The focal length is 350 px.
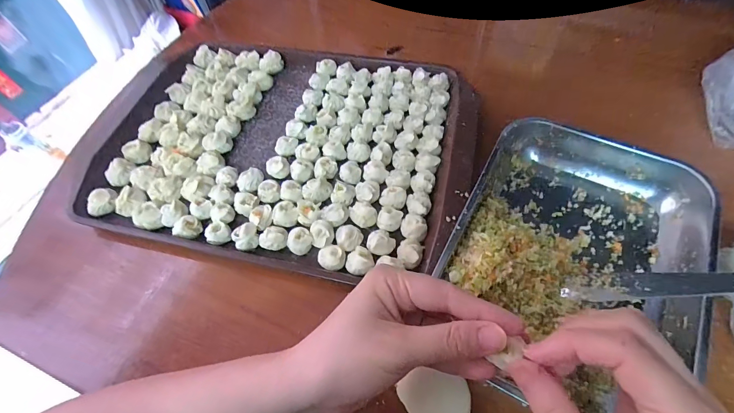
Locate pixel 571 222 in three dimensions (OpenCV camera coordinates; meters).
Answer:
(0.197, 0.015, 0.332)

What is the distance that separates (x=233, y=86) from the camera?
450 millimetres

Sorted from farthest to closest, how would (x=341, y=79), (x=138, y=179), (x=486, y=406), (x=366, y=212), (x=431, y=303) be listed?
1. (x=341, y=79)
2. (x=138, y=179)
3. (x=366, y=212)
4. (x=486, y=406)
5. (x=431, y=303)

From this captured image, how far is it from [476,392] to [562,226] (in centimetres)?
17.4

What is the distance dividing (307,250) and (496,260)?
16.8cm

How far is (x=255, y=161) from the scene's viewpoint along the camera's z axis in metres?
0.40

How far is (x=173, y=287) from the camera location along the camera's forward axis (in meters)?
0.40

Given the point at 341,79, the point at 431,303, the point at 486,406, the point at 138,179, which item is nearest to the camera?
the point at 431,303

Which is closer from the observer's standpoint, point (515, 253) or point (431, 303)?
point (431, 303)

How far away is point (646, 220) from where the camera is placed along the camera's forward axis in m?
0.33

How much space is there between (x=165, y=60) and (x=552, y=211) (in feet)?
1.72

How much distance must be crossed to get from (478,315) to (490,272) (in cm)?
7.5

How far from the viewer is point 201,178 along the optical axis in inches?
14.44

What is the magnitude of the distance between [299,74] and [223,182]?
20.0 centimetres

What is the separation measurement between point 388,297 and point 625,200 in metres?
0.28

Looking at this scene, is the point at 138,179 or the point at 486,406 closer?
the point at 486,406

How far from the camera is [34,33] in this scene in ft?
4.00

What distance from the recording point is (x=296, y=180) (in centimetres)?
36.8

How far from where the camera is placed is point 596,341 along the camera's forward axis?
0.17 meters

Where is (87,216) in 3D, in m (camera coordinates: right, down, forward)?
(-0.300, 0.011, 0.371)

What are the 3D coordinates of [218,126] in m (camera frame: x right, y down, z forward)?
(-0.178, -0.095, 0.414)

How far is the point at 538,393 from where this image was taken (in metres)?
0.17
